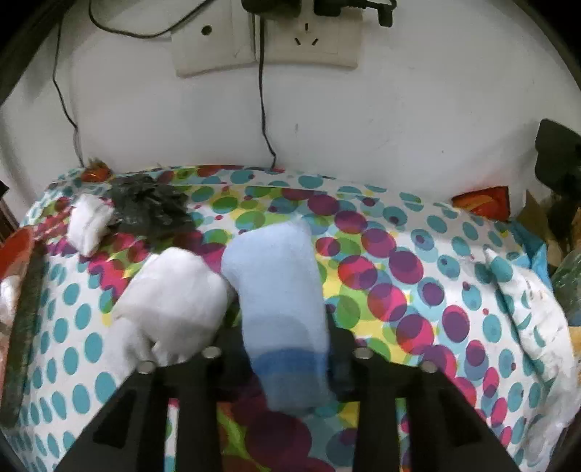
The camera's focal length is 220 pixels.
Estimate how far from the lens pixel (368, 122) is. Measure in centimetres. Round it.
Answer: 17cm
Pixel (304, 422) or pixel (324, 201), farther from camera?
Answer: Pixel (324, 201)
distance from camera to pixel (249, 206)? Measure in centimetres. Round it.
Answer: 19cm
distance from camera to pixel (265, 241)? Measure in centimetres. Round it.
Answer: 11cm
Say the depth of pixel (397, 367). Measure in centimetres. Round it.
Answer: 7cm
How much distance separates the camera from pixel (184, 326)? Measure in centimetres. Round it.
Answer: 9cm
